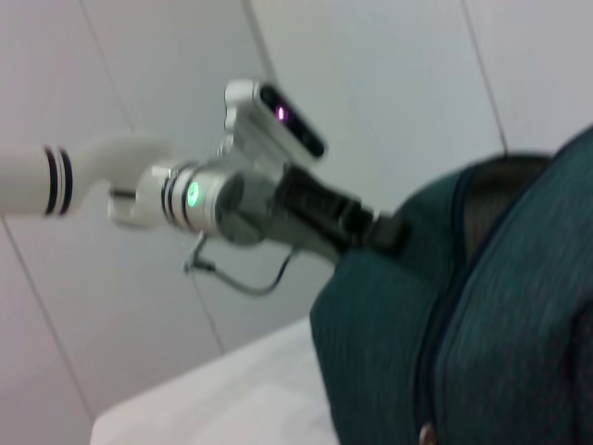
The distance between the camera and pixel (271, 69) comes out to 118.8 centimetres.
The distance from the camera to pixel (559, 68) is 53.2 centimetres.
Depth comparison of pixel (234, 87) and pixel (410, 95): the farther is pixel (410, 95).
Comparing how far pixel (291, 358) and pixel (395, 431) are from the camera, the farther is pixel (291, 358).
By my estimate, pixel (551, 127) is 56.8 centimetres from the camera.
